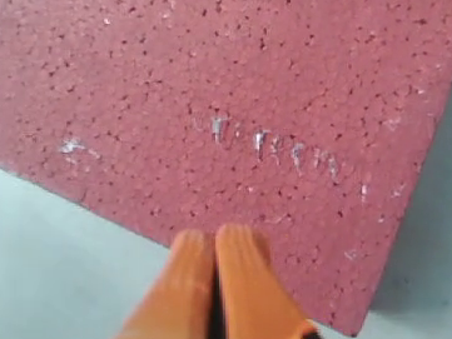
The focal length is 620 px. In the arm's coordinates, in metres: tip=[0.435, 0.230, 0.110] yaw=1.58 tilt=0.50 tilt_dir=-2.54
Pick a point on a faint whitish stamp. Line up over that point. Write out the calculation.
Faint whitish stamp: at (279, 149)
Going straight down, the gripper lands at: (286, 228)
Error right in the image: about -0.003 m
Error up in the image: about 0.025 m
Image right, in the arm's axes = (cos(yaw), sin(yaw)) = (cos(1.58), sin(1.58)) = (-0.009, 1.000)
Image up, in the arm's axes = (-sin(yaw), cos(yaw)) = (-1.000, -0.009)
Move = error right * image right + error up * image up = -0.003 * (-0.009, 1.000) + 0.025 * (-1.000, -0.009) = (-0.025, -0.003) m
Target = tip + move = (0.435, 0.230) + (-0.025, -0.003) = (0.410, 0.227) m
Distance to move = sqrt((-0.025)^2 + (-0.003)^2) = 0.025 m
Lined up already (within 0.02 m)? 0.025 >= 0.02, so no
